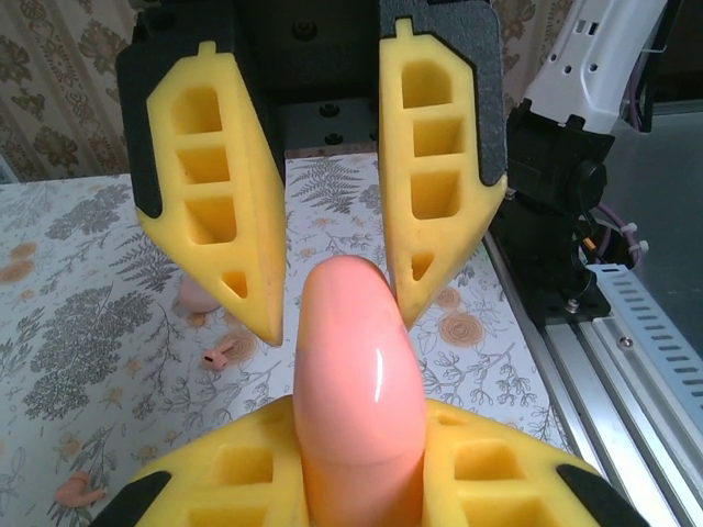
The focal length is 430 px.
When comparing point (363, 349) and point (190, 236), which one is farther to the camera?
point (190, 236)

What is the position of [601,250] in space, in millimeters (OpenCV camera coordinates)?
(264, -14, 455)

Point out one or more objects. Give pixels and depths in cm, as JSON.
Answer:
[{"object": "worktop", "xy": [99, 286], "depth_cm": 45.8}, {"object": "charging case", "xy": [358, 362], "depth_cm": 6.3}, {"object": "earbud", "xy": [214, 359], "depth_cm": 36.2}]

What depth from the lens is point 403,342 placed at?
0.234ft

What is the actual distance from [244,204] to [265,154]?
0.03m

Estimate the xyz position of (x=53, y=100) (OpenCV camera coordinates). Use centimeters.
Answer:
(-45.2, -24.5, 63.3)

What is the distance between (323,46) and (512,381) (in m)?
0.30

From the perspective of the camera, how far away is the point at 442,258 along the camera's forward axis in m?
0.09

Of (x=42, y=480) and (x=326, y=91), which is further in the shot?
(x=42, y=480)

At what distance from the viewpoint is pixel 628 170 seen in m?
0.56

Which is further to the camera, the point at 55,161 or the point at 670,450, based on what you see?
the point at 55,161

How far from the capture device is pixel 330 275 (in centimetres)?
8.1

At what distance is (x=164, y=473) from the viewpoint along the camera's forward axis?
0.06 meters

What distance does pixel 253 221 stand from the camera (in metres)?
0.09

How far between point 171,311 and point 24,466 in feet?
0.53

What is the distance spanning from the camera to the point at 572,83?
323 mm

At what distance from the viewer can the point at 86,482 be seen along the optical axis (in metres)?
0.30

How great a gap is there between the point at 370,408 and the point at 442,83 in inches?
2.75
